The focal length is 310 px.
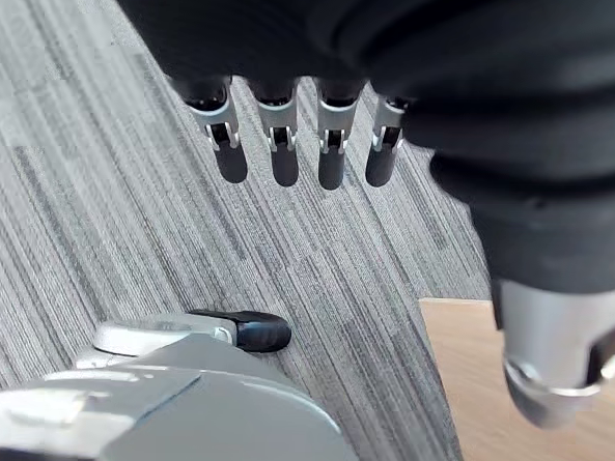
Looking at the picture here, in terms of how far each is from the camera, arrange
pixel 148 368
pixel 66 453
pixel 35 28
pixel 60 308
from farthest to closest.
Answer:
pixel 35 28 → pixel 60 308 → pixel 148 368 → pixel 66 453

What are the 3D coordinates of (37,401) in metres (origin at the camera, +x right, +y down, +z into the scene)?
(-0.090, 0.057, 0.107)

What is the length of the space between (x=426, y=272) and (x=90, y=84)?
74.3 cm

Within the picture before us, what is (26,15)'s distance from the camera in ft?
1.878

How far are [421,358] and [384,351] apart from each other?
0.088 m

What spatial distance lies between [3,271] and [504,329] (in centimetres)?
67.2

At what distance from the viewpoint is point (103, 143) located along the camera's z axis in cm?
56.8

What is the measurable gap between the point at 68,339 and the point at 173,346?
422 mm

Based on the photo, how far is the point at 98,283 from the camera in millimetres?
530

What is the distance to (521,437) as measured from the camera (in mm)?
438

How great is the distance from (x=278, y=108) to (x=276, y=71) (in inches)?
2.66

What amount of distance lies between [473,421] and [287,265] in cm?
42.7

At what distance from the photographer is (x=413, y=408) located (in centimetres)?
62.6

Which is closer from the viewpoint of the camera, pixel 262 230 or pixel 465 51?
pixel 465 51

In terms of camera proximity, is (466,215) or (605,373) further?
(466,215)

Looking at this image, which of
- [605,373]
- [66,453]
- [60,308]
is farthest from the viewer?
[60,308]

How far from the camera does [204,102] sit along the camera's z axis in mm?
116

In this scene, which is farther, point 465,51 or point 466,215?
point 466,215

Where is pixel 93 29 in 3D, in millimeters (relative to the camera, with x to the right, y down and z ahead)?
(-387, -364, 597)

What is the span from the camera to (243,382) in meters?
0.130

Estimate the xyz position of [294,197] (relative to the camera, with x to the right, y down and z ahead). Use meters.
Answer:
(-0.026, -0.066, 0.638)

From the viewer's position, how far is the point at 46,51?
571mm

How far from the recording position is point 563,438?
0.372 meters
